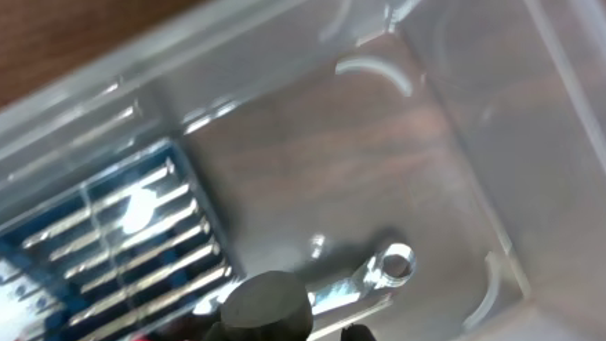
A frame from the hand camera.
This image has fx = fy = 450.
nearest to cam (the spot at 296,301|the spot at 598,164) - the spot at 296,301
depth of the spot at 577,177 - 8.9 in
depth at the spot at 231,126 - 8.3 in
